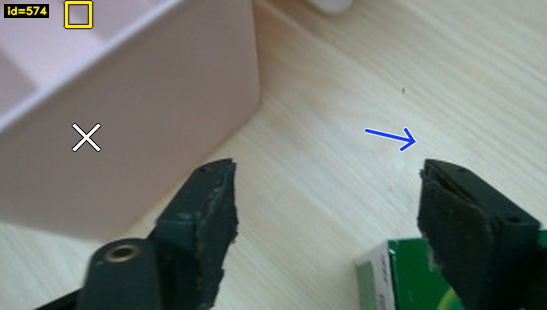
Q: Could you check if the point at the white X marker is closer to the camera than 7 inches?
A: Yes
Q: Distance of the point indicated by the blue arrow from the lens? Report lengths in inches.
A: Roughly 9.5 inches
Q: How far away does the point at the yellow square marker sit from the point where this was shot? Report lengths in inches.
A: Roughly 11.4 inches
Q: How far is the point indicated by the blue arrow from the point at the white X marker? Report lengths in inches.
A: Roughly 7.6 inches
